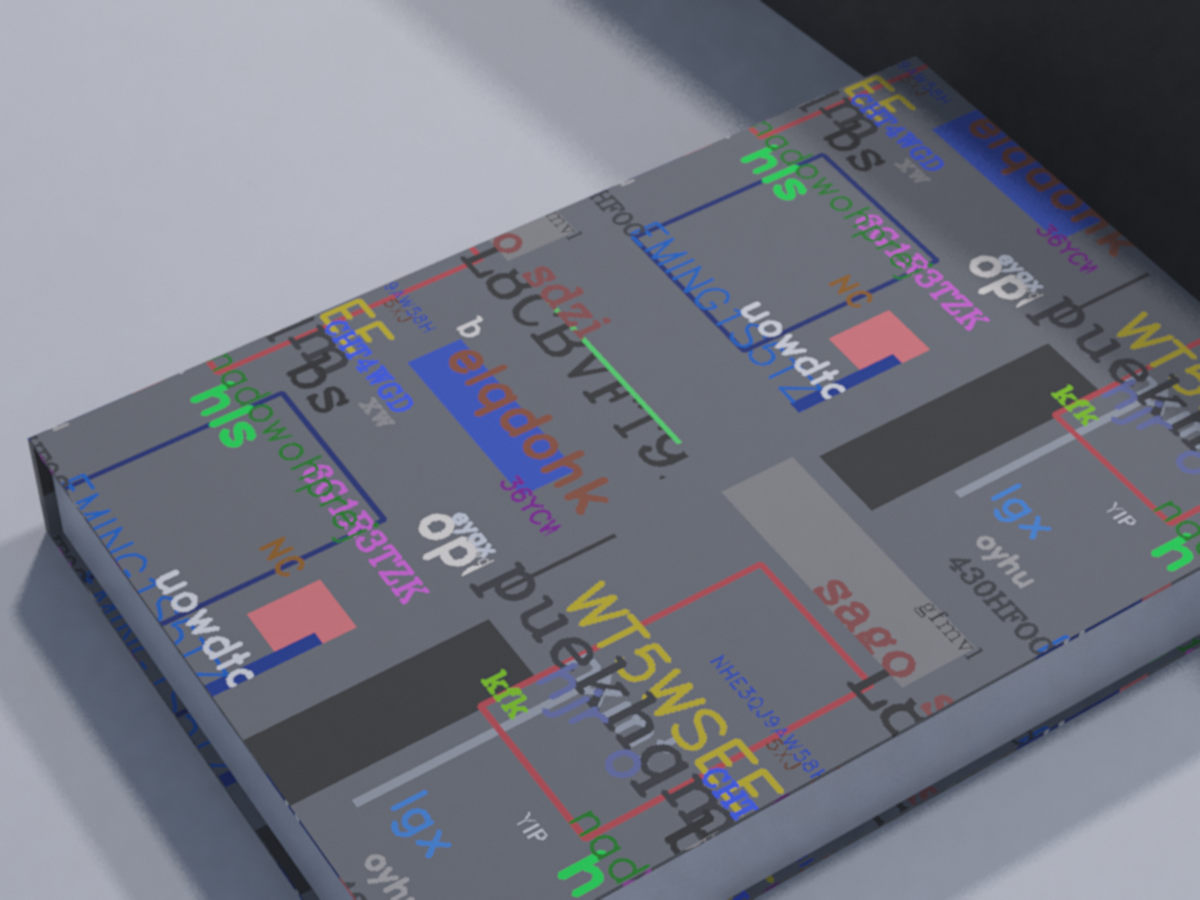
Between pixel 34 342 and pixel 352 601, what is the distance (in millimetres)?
98

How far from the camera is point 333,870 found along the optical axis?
36.5 cm

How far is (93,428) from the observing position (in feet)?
1.37

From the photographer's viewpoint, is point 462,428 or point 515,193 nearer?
point 462,428

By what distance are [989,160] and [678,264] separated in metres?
0.06

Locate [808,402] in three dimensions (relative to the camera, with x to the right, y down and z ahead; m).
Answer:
(0.032, -0.007, 0.424)

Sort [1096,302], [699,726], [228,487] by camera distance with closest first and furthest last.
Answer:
[699,726] → [228,487] → [1096,302]

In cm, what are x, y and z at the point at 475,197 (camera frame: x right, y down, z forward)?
(-2.2, -4.5, 48.9)

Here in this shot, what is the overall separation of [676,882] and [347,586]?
0.215 ft

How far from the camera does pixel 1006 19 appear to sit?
0.47 metres

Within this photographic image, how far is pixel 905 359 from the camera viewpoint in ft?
1.41

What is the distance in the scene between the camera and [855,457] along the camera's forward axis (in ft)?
1.36

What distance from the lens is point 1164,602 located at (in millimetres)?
407

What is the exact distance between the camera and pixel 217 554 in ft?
1.32

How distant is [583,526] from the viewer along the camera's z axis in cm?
40.6

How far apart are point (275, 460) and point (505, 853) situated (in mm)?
80

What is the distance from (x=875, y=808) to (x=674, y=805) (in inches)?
1.51

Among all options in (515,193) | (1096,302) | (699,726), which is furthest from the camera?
(515,193)

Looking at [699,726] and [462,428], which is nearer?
[699,726]

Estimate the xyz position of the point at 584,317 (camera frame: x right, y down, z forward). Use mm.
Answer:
(-2, -21, 436)

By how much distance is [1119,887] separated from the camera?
39.1cm

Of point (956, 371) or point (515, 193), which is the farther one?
point (515, 193)

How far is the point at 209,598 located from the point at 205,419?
36mm
